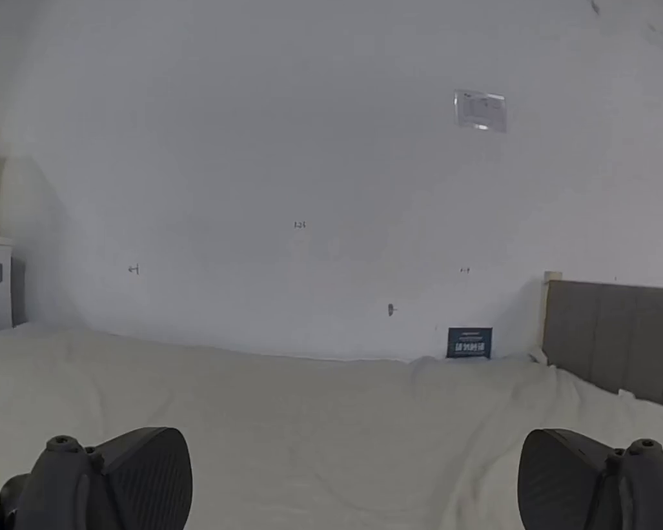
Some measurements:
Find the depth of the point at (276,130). 1.30 metres
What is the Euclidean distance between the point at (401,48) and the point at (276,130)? 0.61 metres
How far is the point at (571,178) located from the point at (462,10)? 0.88 metres
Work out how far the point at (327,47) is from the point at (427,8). 0.49 metres
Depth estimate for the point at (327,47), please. 1.30 metres
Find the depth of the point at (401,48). 1.30 metres
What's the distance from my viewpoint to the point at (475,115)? 1.29 metres
